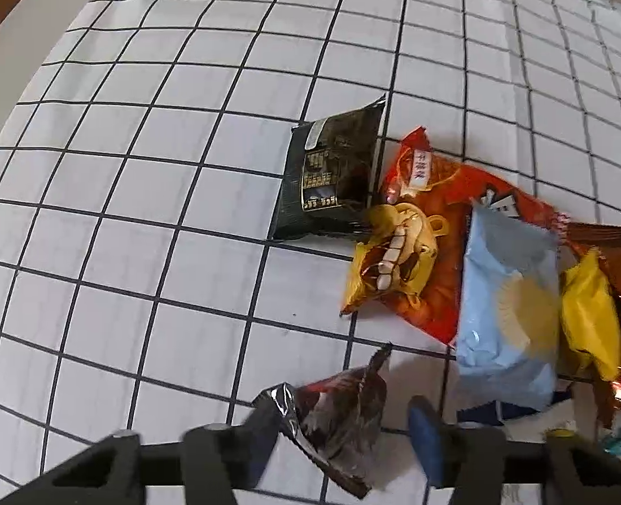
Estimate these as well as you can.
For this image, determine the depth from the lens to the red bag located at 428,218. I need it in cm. Approximately 17.2 cm.
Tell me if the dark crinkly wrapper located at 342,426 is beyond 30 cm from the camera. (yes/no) no
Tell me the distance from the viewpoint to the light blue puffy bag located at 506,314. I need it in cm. Somewhere near 15.2 cm.
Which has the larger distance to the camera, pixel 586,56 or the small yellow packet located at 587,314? That would be pixel 586,56.
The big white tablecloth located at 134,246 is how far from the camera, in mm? It's 206 mm away.
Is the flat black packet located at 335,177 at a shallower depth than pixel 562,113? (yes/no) yes
